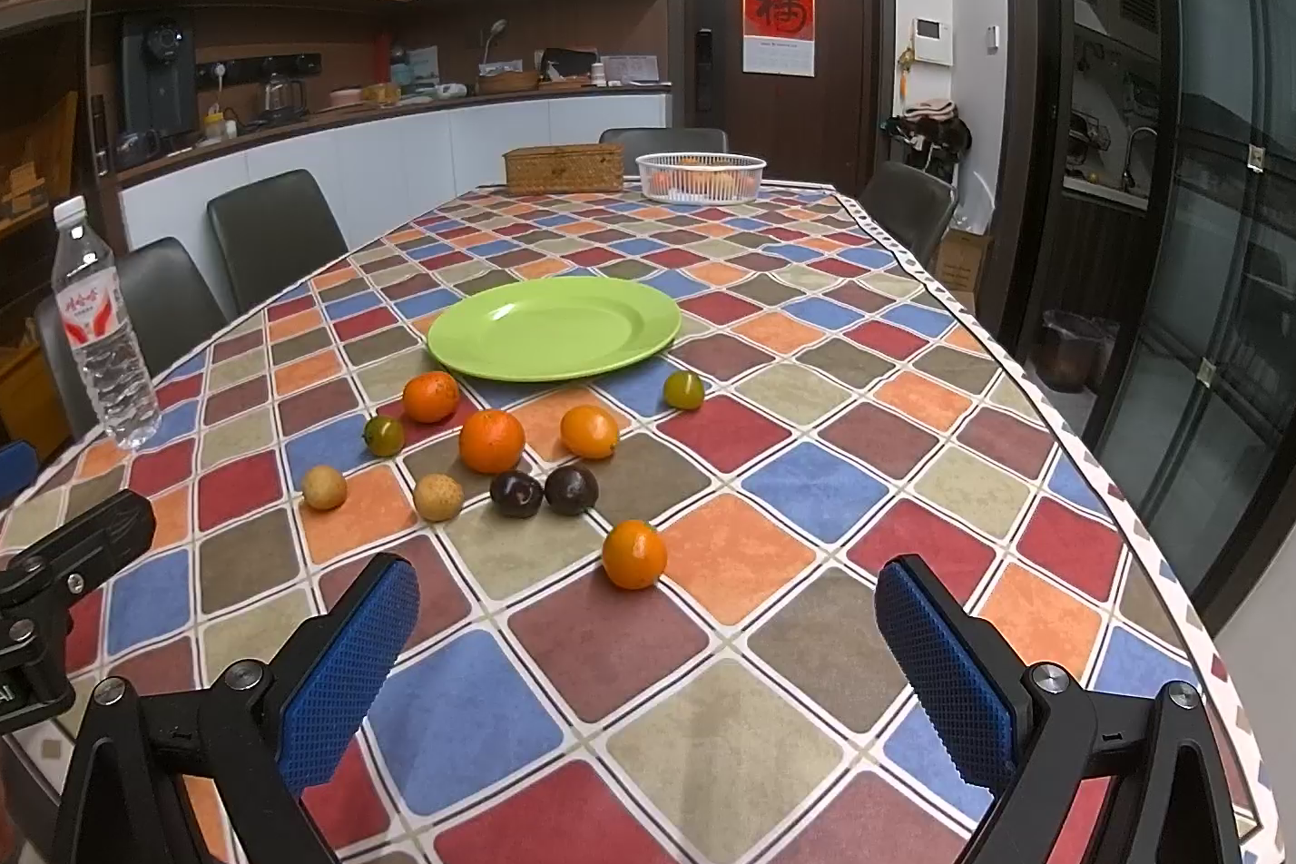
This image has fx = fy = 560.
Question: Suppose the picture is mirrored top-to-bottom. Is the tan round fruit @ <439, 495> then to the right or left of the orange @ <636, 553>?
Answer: Left.

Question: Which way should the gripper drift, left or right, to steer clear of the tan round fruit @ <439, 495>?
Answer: Right.

